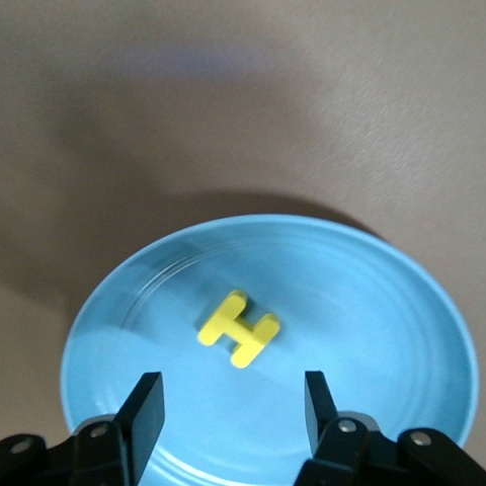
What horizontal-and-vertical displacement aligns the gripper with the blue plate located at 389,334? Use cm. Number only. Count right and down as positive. [+7.6, -1.1]
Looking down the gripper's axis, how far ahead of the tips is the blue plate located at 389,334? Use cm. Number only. 3.2
